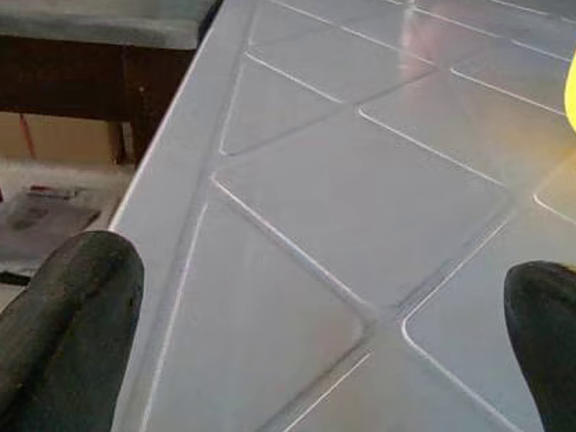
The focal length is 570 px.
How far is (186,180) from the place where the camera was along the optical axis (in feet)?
0.747

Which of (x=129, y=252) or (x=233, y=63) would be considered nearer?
(x=129, y=252)

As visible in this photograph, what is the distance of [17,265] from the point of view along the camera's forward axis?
889 millimetres

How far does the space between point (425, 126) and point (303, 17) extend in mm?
203

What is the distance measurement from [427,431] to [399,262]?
68mm

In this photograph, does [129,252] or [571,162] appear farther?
[571,162]

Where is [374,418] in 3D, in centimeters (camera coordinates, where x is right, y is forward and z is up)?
(2.2, 14.0, -5.1)

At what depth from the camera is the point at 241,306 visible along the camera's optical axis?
0.556ft

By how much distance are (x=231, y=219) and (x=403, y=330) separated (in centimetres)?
7.6

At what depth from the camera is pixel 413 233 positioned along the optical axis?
0.692ft

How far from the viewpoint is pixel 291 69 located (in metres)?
0.349

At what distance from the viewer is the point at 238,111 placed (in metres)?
0.291

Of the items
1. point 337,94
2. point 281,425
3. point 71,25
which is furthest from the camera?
point 71,25

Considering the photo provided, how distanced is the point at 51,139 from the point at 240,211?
3.035 ft

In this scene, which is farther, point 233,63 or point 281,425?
point 233,63

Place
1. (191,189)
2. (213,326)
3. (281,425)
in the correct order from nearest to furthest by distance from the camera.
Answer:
1. (281,425)
2. (213,326)
3. (191,189)

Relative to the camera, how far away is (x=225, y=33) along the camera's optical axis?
15.64 inches

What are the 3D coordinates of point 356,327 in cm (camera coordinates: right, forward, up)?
(2.0, 16.6, -3.3)

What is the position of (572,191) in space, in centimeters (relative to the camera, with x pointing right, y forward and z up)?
(12.7, 25.0, 1.1)

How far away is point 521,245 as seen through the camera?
21.1 centimetres

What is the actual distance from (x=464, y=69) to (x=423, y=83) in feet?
0.159

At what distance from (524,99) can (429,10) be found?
0.201 meters

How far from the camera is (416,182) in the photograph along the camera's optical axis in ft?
0.802
